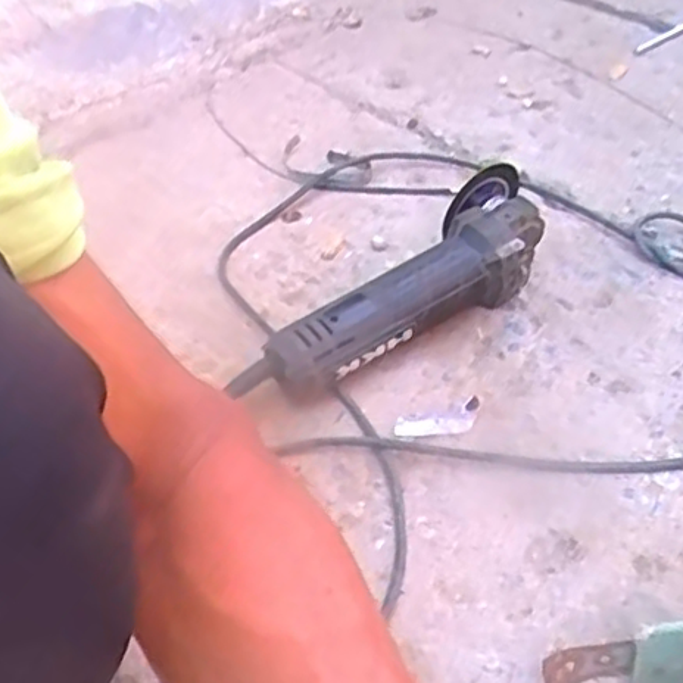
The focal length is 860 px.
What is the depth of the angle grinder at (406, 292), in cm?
70.8
